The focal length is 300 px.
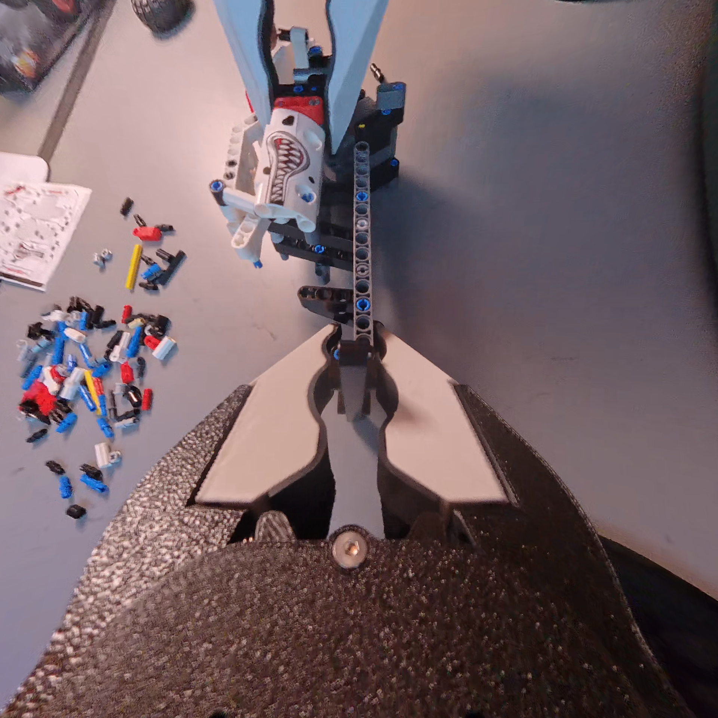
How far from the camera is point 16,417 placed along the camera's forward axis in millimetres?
250

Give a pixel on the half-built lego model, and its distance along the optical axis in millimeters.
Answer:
[295, 167], 129 millimeters

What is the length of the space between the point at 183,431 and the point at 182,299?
100 millimetres

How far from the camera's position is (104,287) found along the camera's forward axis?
257 mm

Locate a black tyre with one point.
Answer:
[159, 13]

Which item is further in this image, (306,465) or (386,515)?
(386,515)

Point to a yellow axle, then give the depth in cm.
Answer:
(133,266), 24.7 cm

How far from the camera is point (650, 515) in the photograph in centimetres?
13.0

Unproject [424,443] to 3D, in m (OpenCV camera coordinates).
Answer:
(0.017, 0.022, 0.077)

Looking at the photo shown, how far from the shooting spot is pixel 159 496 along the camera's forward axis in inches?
2.53

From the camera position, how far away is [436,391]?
9.4 cm

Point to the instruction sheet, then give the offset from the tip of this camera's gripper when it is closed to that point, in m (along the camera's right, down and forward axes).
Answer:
(35, 229), offset (-0.319, -0.113, 0.144)

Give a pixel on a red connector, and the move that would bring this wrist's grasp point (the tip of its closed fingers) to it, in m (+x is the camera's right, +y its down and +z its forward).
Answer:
[147, 232], offset (-0.173, -0.089, 0.093)

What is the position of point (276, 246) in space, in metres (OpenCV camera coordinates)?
(-0.047, -0.063, 0.170)

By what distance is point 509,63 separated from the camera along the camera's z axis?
200 millimetres

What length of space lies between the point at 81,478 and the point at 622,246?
1.201 ft

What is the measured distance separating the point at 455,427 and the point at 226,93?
0.349 metres

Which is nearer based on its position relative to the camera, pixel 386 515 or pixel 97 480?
pixel 386 515

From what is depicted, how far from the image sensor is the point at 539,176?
178 millimetres

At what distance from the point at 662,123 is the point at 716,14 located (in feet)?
0.165

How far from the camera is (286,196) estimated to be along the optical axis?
124 mm

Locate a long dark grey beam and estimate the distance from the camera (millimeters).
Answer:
[362, 241], 132 millimeters
